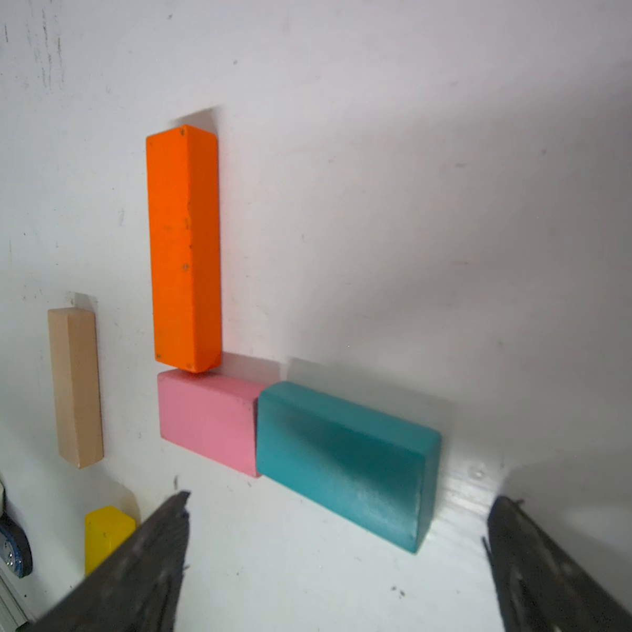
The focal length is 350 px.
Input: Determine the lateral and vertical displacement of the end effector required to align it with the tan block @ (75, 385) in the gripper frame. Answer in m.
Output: Move the gripper 0.149 m left and 0.035 m down.
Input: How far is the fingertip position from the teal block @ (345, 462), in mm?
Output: About 14 mm.
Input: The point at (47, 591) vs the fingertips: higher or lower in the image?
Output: In the image, the point at (47, 591) appears lower than the fingertips.
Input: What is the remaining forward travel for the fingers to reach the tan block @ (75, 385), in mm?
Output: 100 mm or so.
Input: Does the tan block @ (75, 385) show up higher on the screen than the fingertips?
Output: Yes.
